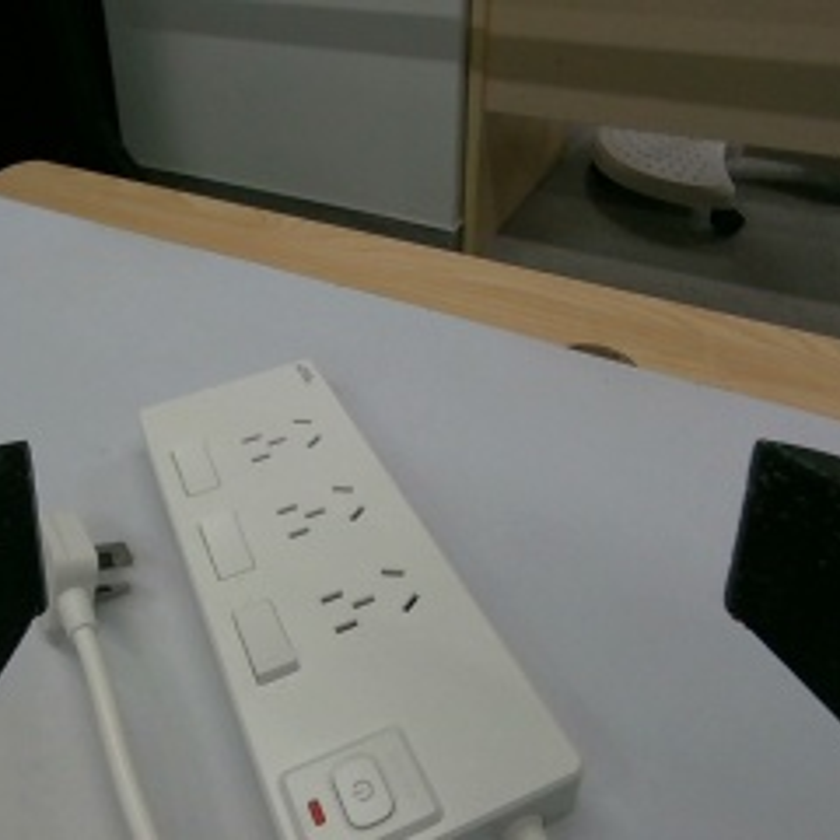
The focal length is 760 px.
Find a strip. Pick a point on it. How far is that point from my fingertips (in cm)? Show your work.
Where the fingertips would meet: at (373, 463), depth ≈ 11.2 cm
Strip: at (344, 593), depth ≈ 25.9 cm
Forward = object depth - fingertip depth = 25.9 - 11.2 = 14.7 cm
Right of the fingertips ≈ 0.2 cm
Down from the fingertips ≈ 5.3 cm
Straight-line distance = sqrt(forward^2 + right^2 + down^2) = sqrt(14.7^2 + 0.2^2 + 5.3^2) = 15.6 cm
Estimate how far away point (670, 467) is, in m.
0.32
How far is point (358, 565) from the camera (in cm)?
26.8
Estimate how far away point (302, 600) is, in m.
0.26
